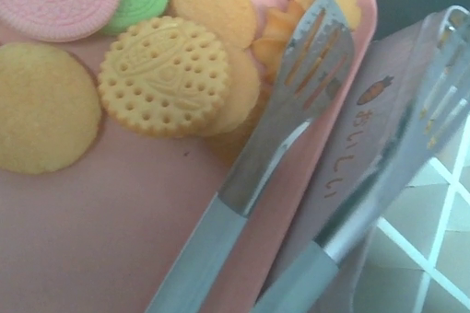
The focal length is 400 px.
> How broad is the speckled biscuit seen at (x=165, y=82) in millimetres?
around 45 millimeters
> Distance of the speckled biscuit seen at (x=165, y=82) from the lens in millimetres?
around 141 millimeters
